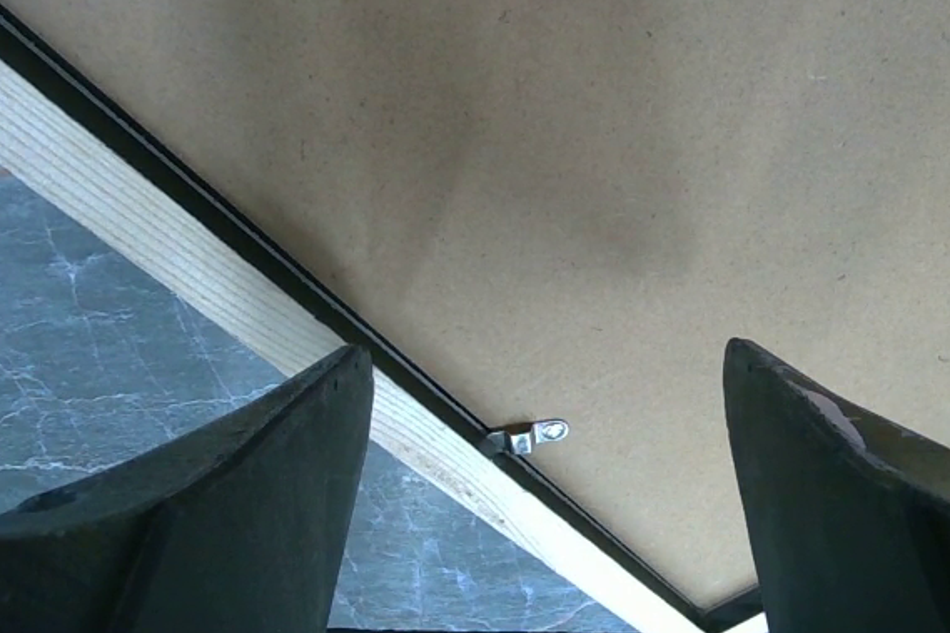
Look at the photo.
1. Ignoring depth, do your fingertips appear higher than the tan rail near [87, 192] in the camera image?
Nope.
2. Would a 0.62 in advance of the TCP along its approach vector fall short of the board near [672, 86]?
Yep.
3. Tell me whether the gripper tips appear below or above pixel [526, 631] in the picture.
Above.
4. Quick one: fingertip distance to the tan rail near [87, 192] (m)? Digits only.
0.088
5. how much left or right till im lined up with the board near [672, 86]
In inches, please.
right 1.0
